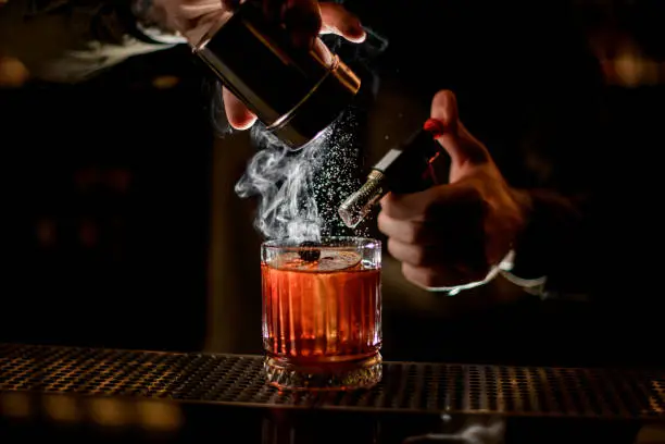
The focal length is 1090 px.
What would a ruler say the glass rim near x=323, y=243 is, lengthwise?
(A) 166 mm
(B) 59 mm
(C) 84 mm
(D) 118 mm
C
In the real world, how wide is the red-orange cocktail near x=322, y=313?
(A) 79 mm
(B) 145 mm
A
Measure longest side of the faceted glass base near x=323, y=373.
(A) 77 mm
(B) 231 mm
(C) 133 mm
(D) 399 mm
A
